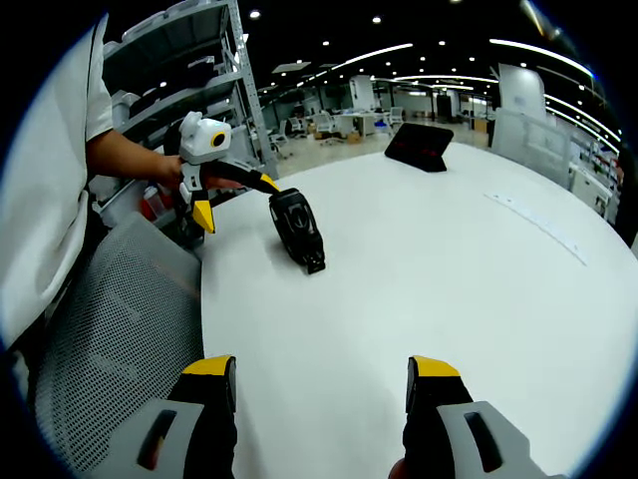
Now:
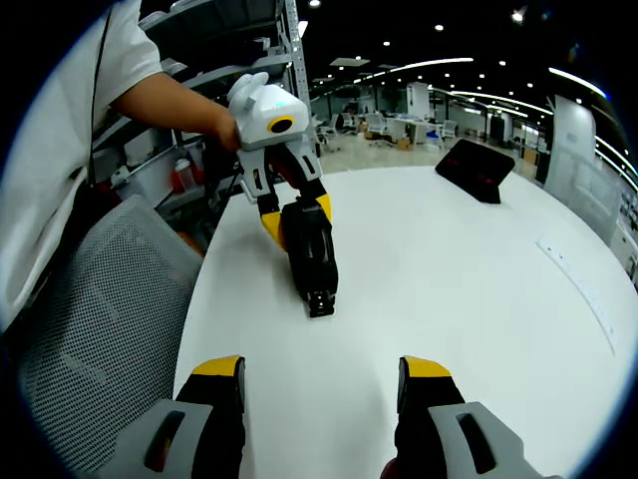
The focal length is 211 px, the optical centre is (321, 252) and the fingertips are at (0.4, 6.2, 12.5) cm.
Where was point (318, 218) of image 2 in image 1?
[299, 198]
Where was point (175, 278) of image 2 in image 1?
[182, 280]
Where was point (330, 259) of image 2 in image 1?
[314, 228]
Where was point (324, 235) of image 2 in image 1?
[307, 209]
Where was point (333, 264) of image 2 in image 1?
[316, 232]
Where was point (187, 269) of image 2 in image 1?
[190, 272]
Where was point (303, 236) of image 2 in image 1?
[292, 211]
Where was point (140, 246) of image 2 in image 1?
[145, 255]
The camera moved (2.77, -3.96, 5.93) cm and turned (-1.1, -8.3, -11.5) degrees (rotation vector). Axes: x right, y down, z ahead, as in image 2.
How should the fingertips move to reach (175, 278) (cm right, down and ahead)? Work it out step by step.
Same point in image 1: (182, 280)
Lens distortion: noticeable, but triangulation still works here
Without the rotation = (182, 280) rotated by (1.1, 8.3, 11.5) degrees = (220, 251)
Disparity in x = 220 - 175 = 45 px
Pixels from centre = 220 - 321 = -101 px
Depth = (focal length × move right - pixels from centre × move ahead) / disparity = (211 × 2.77 - (-101) × 5.93) / 45 = (584.47 - (-598.93)) / 45 = 1183.4 / 45 = 26.3 cm
Right of the camera ≈ -22.1 cm
Down from the camera ≈ 3.9 cm
From the fingertips = (right, down, depth) - fingertips = (-22.1, 3.9, 26.3) - (0.4, 6.2, 12.5) = (-22.5, -2.3, 13.8) cm
If I closed now, would that point be between the fingertips? no
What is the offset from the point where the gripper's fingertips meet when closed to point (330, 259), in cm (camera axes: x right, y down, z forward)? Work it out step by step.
Same point in image 1: (314, 228)
Lens distortion: small
Without the rotation = (314, 228) rotated by (1.1, 8.3, 11.5) degrees = (350, 226)
Disparity in y = 226 - 259 = -33 px
Pixels from centre = 226 - 252 = -26 px
Depth = (focal length × move down - pixels from centre × move ahead) / disparity = (211 × (-3.96) - (-26) × 5.93) / (-33) = (-835.56 - (-154.18)) / (-33) = -681.38 / (-33) = 20.6 cm
Right of the camera = (x - centre x) × depth / focal length = (330 - 321) × 20.6 / 211 = 0.9 cm
Down from the camera = (y - centre y) × depth / focal length = (259 - 252) × 20.6 / 211 = 0.7 cm
From the fingertips = (right, down, depth) - fingertips = (0.9, 0.7, 20.6) - (0.4, 6.2, 12.5) = (0.5, -5.5, 8.1) cm
If I closed now, would that point be between the fingertips? no
